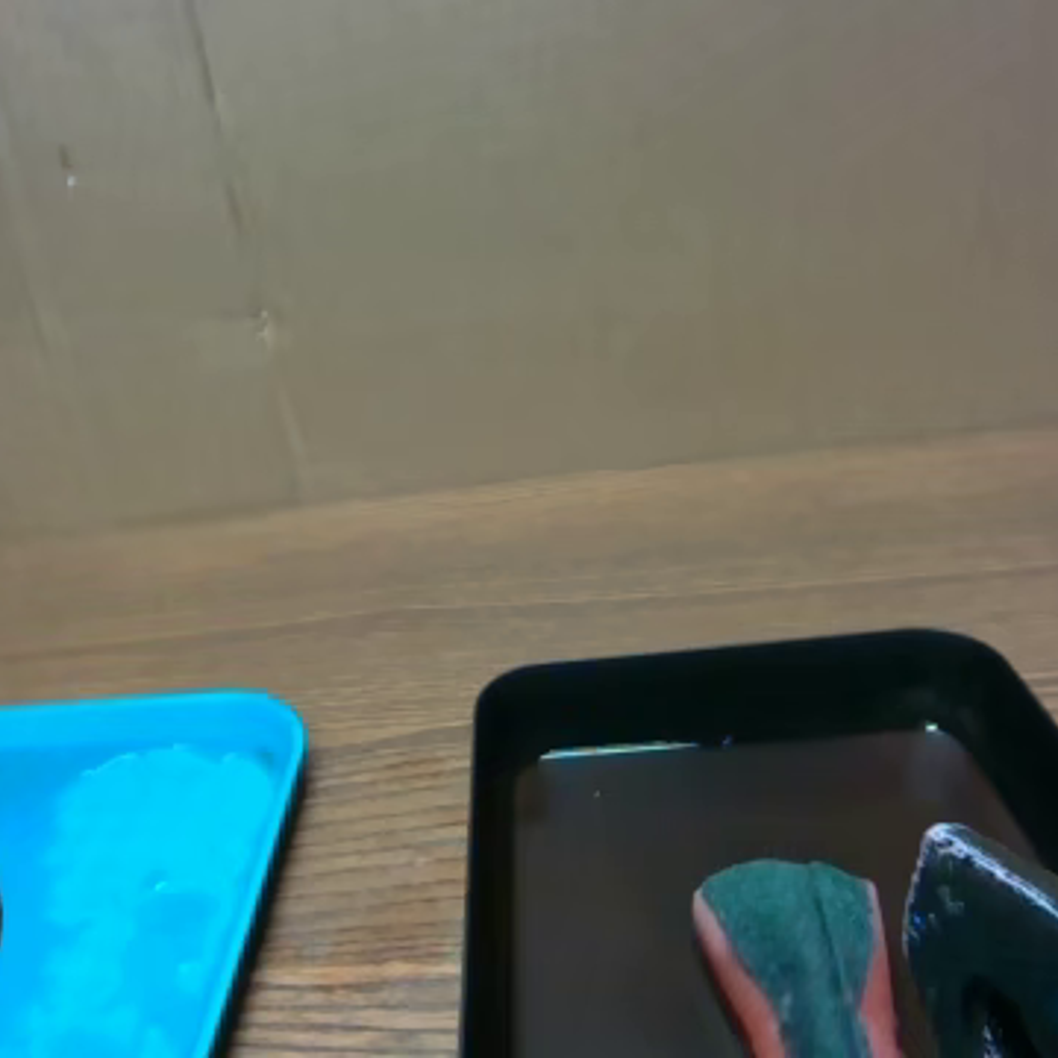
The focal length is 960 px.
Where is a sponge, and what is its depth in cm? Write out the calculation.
Position in the image: (786, 915)
Endpoints: (709, 959), (886, 959)
Apparent size = 886 - 709 = 177 px
Real size ≈ 4.6 cm
Depth = focal length * real size / apparent size = 960 * 4.6 / 177 = 24.9 cm
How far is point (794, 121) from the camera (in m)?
0.53
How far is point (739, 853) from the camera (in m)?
0.32
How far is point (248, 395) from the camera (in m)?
0.63
